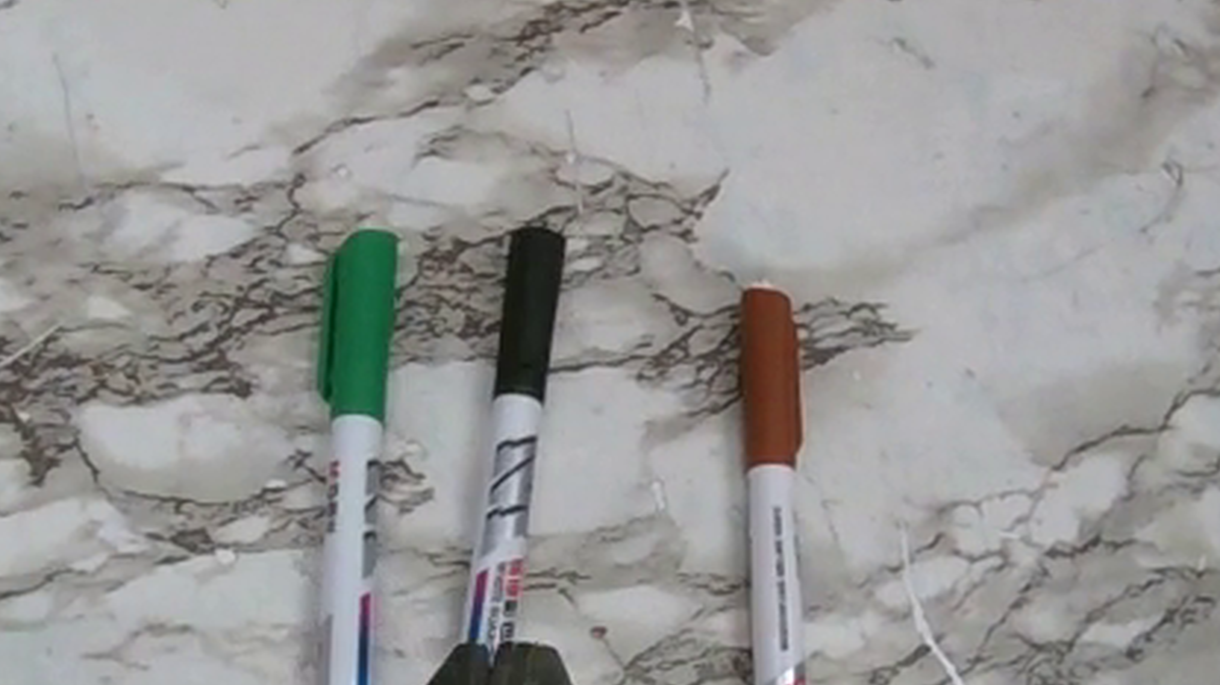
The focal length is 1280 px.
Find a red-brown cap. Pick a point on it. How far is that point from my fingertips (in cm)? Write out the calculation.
Where the fingertips would meet: pixel (496, 671), depth ≈ 14.9 cm
Red-brown cap: pixel (768, 321), depth ≈ 27.8 cm
Ahead = object depth - fingertip depth = 27.8 - 14.9 = 12.9 cm
Right of the fingertips ≈ 5.3 cm
Down from the fingertips ≈ -6.0 cm
Straight-line distance = sqrt(ahead^2 + right^2 + down^2) = sqrt(12.9^2 + 5.3^2 + (-6.0)^2) = 15.2 cm
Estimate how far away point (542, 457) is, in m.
0.267
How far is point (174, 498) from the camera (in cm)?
24.6
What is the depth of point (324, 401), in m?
0.259
